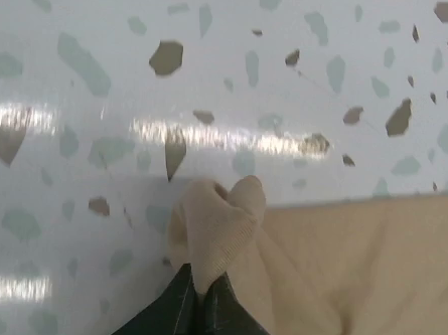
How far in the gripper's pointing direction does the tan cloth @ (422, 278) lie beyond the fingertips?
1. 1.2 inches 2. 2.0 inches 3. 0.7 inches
2.
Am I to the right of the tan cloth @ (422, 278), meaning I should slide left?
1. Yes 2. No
2.
